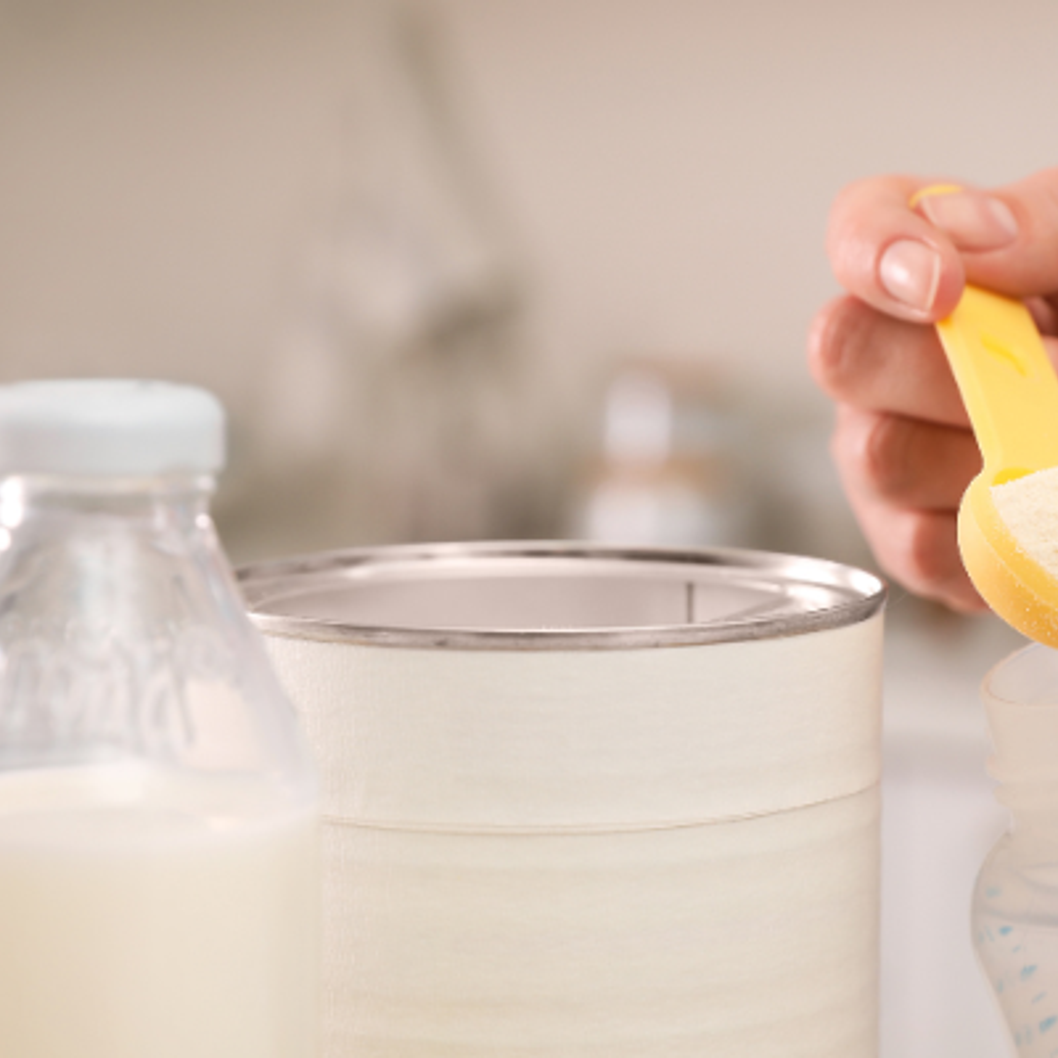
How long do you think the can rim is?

Based on the photo, the length of the can rim is estimated at 9.9 cm.

